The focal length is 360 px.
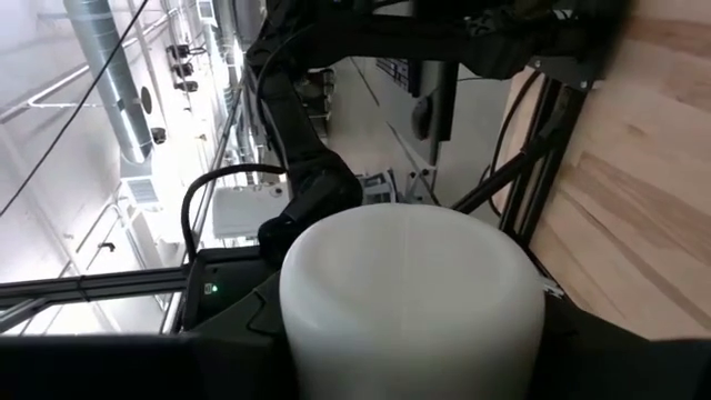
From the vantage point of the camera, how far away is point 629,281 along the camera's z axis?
1.503 feet

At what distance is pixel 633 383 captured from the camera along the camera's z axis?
0.044 metres

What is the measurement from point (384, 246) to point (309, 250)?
17mm

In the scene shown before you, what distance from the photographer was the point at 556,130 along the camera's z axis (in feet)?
1.738

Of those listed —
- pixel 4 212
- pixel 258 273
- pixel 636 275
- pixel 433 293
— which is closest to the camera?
pixel 433 293

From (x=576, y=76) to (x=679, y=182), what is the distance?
0.611 ft

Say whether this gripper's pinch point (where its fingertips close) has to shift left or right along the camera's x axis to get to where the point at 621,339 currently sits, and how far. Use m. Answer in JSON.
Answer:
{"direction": "right", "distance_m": 0.032}

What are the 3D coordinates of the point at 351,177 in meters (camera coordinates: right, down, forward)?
(-0.003, -0.020, 0.293)

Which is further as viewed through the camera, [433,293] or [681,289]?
[681,289]

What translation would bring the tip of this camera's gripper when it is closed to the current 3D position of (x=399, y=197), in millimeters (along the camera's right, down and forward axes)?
(422, -61, 3438)

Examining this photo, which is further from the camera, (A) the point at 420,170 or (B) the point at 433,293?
(A) the point at 420,170

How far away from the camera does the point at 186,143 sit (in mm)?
4490

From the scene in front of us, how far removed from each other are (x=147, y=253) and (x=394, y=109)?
3598 mm

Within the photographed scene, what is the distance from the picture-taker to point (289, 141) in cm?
31.4

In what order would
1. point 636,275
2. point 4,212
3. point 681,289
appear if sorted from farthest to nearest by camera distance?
point 4,212
point 636,275
point 681,289

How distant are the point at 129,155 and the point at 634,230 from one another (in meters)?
3.715

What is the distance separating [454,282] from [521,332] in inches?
0.55

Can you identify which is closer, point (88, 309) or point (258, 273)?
point (258, 273)

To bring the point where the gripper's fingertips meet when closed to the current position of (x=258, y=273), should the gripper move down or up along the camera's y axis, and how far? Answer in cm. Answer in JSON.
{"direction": "down", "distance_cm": 3.3}

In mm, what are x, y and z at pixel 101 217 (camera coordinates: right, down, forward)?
(-2356, 145, 3307)

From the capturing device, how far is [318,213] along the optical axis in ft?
0.878

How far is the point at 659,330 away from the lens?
425mm

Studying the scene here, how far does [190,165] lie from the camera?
4522mm

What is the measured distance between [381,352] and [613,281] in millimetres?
554

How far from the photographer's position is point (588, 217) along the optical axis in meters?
0.516

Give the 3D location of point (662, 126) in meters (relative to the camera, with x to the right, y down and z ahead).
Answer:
(0.345, -0.085, 0.400)

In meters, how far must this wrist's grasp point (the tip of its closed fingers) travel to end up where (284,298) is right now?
0.046
